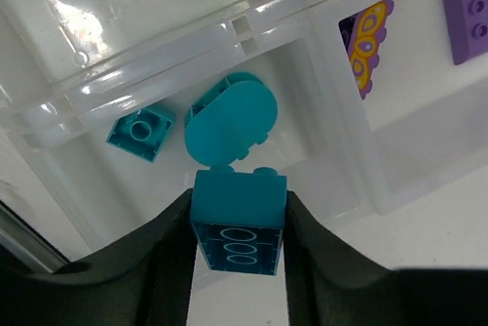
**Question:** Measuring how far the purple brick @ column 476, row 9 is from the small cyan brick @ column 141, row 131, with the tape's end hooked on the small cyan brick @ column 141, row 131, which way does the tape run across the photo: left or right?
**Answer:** right

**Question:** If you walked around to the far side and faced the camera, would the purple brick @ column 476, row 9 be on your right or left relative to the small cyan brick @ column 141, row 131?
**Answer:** left

